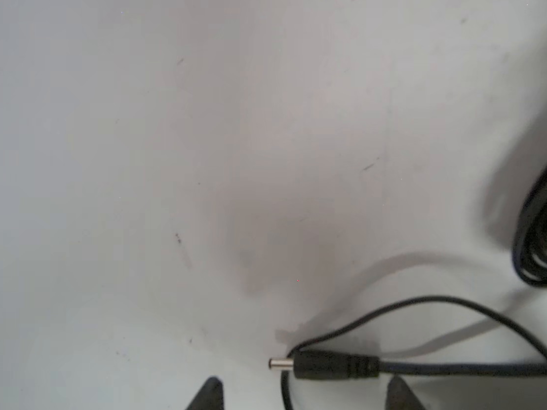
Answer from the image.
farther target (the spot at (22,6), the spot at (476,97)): spot at (22,6)
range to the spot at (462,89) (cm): 8
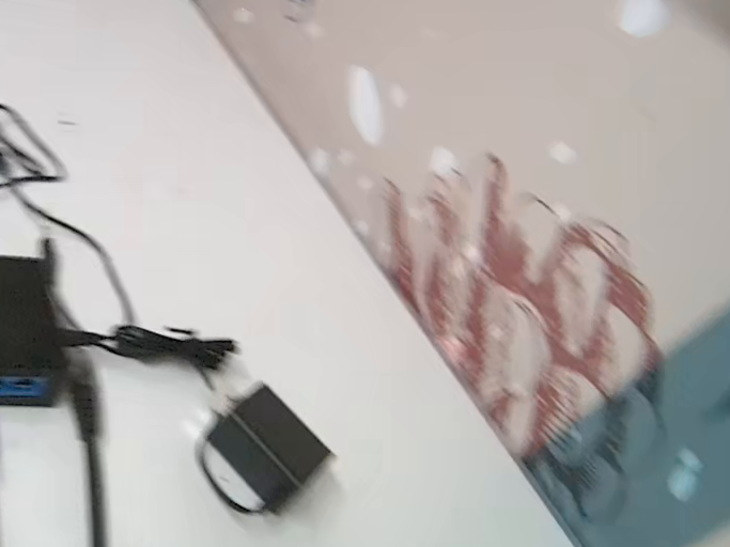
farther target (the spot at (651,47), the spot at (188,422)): spot at (651,47)
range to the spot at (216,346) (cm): 38
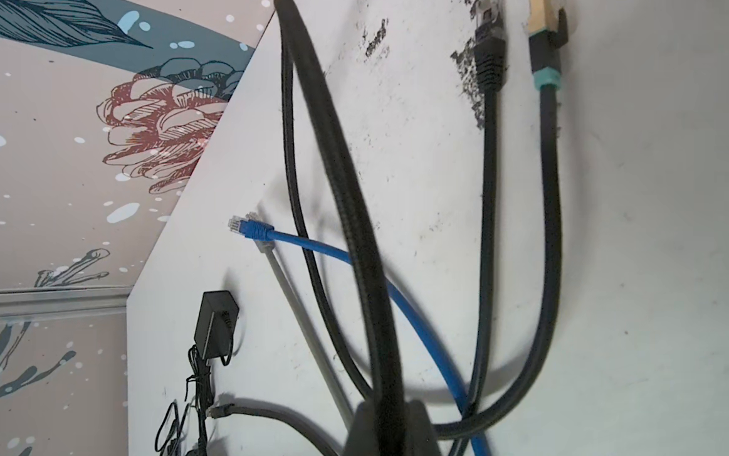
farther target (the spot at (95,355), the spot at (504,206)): spot at (95,355)
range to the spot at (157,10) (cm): 42
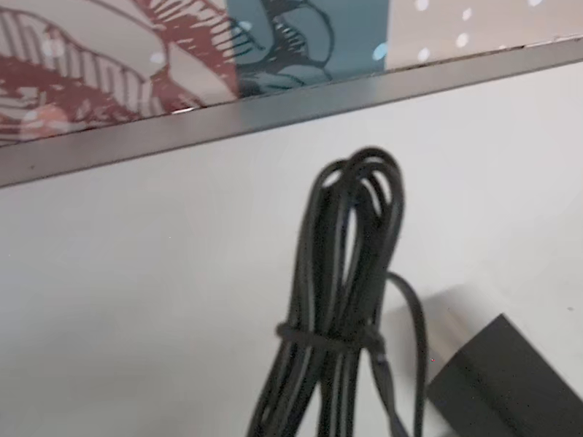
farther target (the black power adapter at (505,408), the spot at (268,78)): spot at (268,78)
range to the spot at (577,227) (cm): 22
